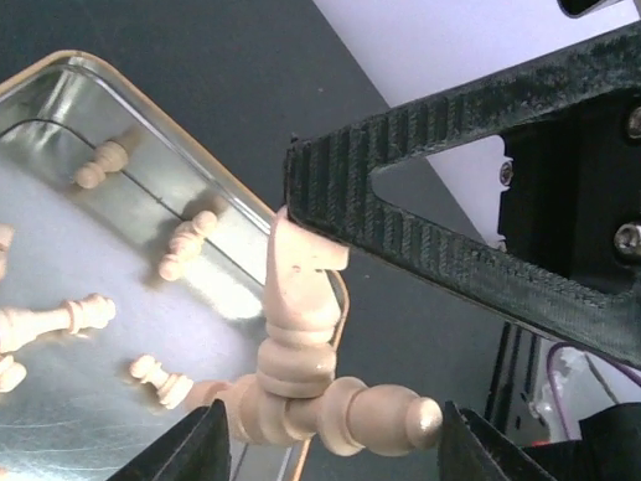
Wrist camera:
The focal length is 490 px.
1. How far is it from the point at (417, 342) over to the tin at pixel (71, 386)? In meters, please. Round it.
About 0.27 meters.
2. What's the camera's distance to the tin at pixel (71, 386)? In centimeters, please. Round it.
About 20 centimeters.
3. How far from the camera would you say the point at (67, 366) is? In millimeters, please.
About 207 millimeters.
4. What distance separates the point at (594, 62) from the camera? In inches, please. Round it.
About 3 inches.
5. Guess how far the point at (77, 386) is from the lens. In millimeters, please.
About 206 millimeters.
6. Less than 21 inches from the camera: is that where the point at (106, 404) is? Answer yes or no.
Yes.
